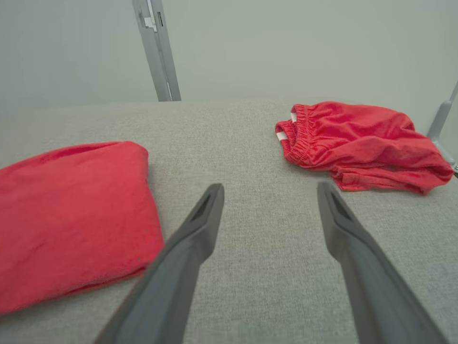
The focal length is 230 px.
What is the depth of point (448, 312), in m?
0.171
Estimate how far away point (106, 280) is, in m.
0.165
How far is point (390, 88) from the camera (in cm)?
79.7
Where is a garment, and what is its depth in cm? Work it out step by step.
Pixel: (359, 141)
Edge pixels: (279, 139), (441, 156)
Span in the image = sqrt((441 - 279)^2 + (156 - 139)^2) = 163 px
True span: about 18.5 cm
Distance from the camera = focal length * true span / span in the image = 230 * 18.5 / 163 = 26.1 cm
